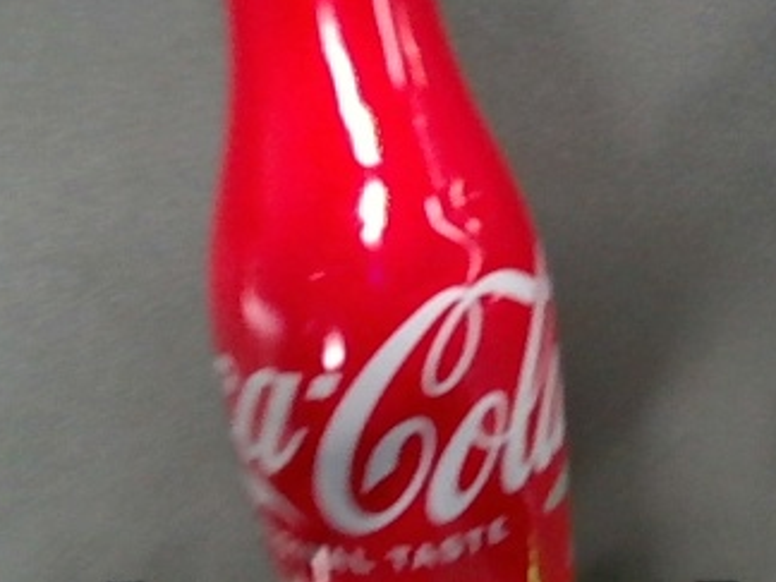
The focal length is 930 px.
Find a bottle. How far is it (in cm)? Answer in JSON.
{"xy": [389, 401], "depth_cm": 11.3}
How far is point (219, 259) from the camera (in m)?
0.121
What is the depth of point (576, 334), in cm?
17.1
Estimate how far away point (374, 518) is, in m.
0.119
